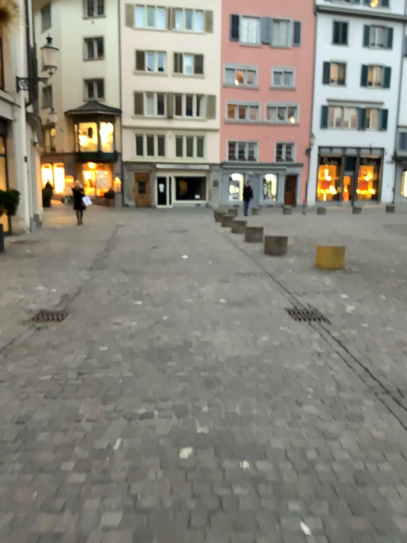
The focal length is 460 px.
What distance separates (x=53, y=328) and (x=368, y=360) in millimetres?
2989

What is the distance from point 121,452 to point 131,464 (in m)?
0.13

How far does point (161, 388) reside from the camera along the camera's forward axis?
125 inches

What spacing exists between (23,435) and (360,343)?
9.99 feet

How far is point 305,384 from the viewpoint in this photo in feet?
10.9

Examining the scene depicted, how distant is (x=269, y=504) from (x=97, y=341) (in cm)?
251

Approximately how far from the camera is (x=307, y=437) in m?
2.59

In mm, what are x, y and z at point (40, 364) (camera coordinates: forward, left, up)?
(3598, 1282, -783)

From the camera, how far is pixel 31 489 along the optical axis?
81.8 inches

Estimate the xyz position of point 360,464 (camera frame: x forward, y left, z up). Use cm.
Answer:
(233, -81, -102)

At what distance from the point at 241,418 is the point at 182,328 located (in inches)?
73.4

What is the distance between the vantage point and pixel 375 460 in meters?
2.38

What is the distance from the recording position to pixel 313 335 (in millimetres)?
4527

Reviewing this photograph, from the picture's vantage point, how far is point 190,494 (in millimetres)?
2049

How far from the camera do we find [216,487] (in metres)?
2.10

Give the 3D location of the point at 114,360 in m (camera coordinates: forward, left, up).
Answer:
(3.67, 0.71, -0.77)

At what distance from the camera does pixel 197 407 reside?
2.89 meters
